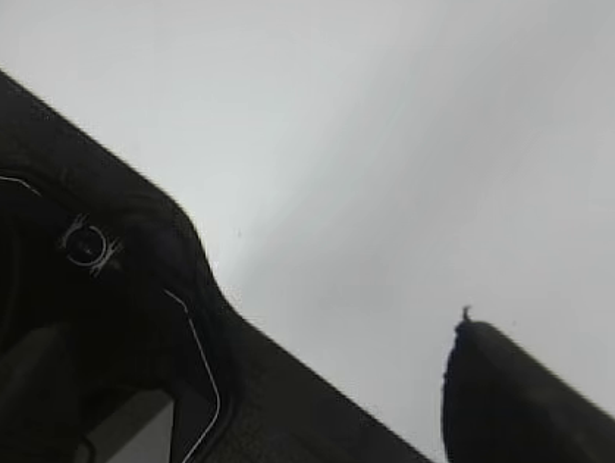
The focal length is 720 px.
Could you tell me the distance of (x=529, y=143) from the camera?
324 millimetres

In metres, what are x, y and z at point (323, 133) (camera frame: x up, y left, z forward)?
(0.044, -0.007, 0.326)

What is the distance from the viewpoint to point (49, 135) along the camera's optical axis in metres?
0.970

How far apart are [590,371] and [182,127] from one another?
0.210 metres

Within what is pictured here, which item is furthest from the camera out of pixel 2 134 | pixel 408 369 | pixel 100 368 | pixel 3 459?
pixel 2 134

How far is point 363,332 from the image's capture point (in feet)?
1.063

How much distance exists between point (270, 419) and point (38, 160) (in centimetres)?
46.9

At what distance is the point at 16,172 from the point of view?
96.2cm

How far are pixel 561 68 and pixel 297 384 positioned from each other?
69.0 centimetres

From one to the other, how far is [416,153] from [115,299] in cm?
65.0

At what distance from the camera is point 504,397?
0.098 metres

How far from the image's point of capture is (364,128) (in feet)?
1.068

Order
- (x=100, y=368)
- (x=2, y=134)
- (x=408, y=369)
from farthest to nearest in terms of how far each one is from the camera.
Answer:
(x=2, y=134)
(x=100, y=368)
(x=408, y=369)

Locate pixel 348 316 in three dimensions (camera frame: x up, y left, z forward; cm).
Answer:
(-3.8, -1.8, 32.4)

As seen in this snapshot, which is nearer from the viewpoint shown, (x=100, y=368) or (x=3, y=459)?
(x=3, y=459)

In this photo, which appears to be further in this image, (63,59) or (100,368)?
(100,368)

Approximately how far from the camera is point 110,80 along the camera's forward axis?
328 millimetres

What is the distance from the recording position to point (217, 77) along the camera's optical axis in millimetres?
327

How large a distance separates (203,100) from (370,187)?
8.6cm

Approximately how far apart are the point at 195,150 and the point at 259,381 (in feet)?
2.178

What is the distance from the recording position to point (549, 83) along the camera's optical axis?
0.324m

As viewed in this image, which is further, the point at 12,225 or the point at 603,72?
the point at 12,225

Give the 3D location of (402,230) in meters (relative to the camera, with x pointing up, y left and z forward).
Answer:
(0.001, -0.043, 0.324)
